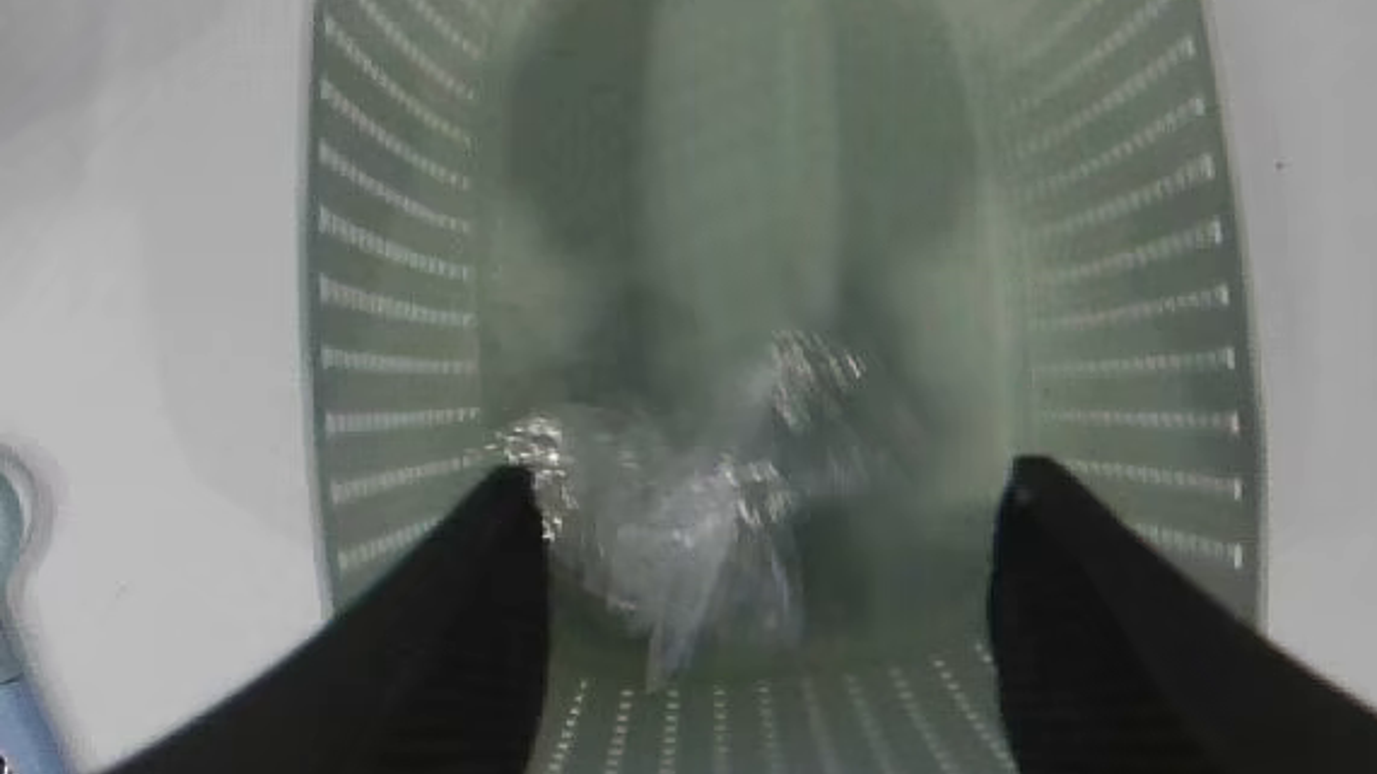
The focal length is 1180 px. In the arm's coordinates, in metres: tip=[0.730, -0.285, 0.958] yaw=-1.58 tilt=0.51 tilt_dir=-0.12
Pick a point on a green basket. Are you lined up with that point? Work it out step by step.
Green basket: at (1137, 78)
Where the gripper would land: (711, 411)
Error right in the image ≈ 0.083 m
Error up in the image ≈ 0.068 m
Image right, in the arm's axes = (cos(yaw), sin(yaw)) = (cos(-1.58), sin(-1.58)) = (-0.009, -1.000)
Image up, in the arm's axes = (-sin(yaw), cos(yaw)) = (1.000, -0.009)
Move = error right × image right + error up × image up = 0.083 × (-0.009, -1.000) + 0.068 × (1.000, -0.009) = (0.067, -0.084) m
Target = tip + move = (0.730, -0.285) + (0.067, -0.084) = (0.797, -0.369) m
Length of the move = √(0.067² + (-0.084)²) = 0.107 m
Lined up (within 0.02 m)? 0.107 ≥ 0.02, so no
